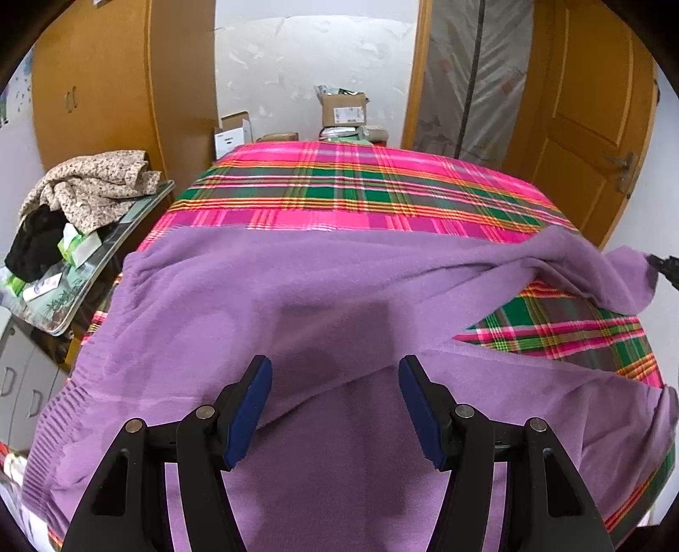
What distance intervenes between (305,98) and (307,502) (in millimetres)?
1385

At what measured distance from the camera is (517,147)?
4.008 ft

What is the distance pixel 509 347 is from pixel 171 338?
0.886 feet

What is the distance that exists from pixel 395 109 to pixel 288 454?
1385 millimetres

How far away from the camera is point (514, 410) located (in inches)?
5.60

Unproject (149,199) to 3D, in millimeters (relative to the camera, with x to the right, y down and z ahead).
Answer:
(-556, -273, 587)

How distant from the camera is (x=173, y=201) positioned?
2.700 feet

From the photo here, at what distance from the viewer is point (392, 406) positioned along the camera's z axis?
0.471ft

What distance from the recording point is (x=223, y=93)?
937 millimetres

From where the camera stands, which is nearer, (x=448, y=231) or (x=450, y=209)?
(x=448, y=231)

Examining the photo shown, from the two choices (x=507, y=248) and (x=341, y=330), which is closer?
(x=341, y=330)

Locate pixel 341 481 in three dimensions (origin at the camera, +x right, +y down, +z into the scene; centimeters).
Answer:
(0.2, 10.2, 11.5)

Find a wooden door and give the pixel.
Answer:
[594,127]

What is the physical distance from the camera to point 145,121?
1.800 feet

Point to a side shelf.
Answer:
(83, 279)

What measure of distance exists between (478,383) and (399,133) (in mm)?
1319

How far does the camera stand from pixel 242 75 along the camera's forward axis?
2.897 ft

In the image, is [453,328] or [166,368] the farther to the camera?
[453,328]

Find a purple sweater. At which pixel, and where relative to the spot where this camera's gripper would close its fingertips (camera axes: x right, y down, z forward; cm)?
(271, 292), offset (-4.7, -3.4, 5.3)

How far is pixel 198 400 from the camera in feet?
0.432
